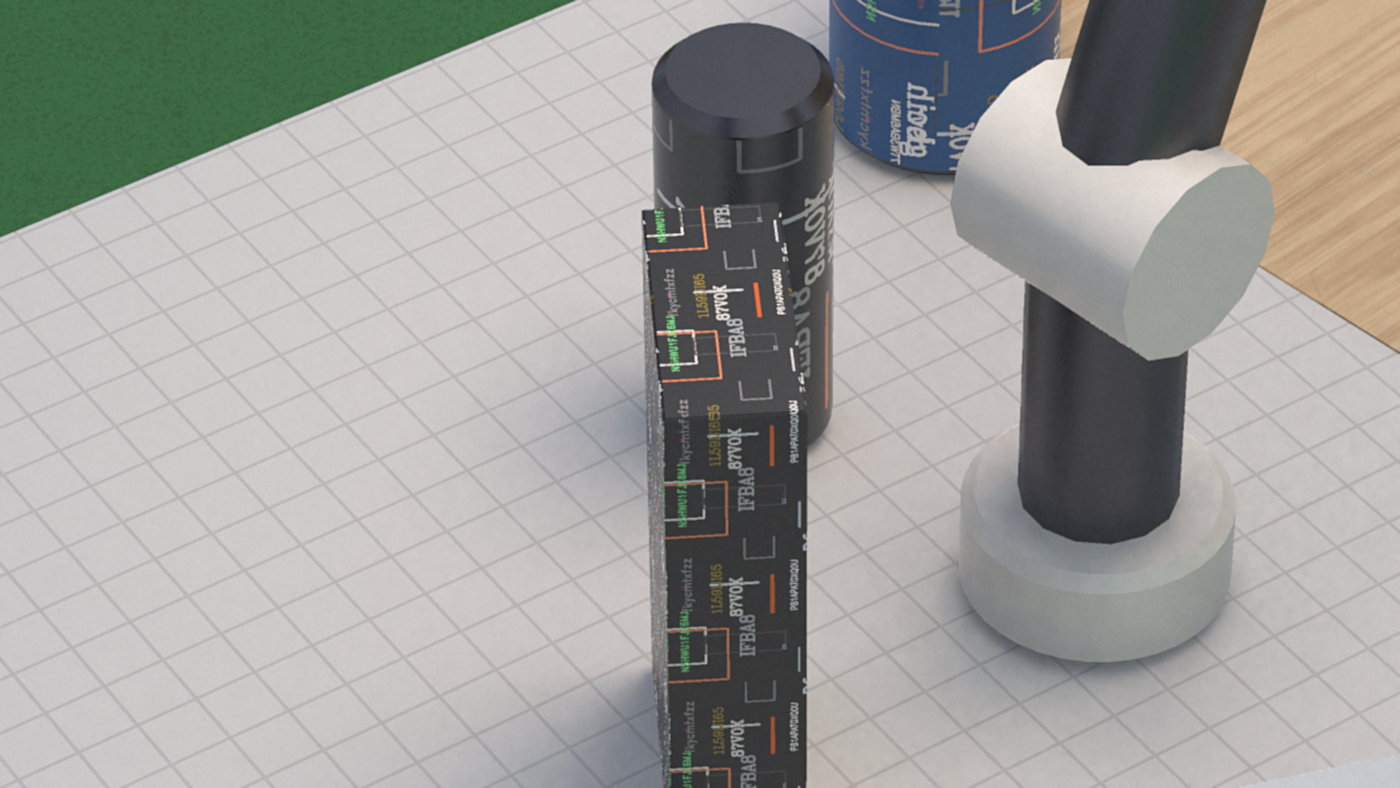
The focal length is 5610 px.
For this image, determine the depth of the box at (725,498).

1.5 m from the camera.

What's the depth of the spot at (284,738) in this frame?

About 1.6 m from the camera.

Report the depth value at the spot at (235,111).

2.9 m.

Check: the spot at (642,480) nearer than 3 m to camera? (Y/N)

Y

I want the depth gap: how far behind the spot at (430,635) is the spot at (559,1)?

Estimated 1.4 m.

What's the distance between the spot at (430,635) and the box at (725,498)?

They're about 0.2 m apart.

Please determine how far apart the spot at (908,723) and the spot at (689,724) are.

Somewhere around 0.1 m.

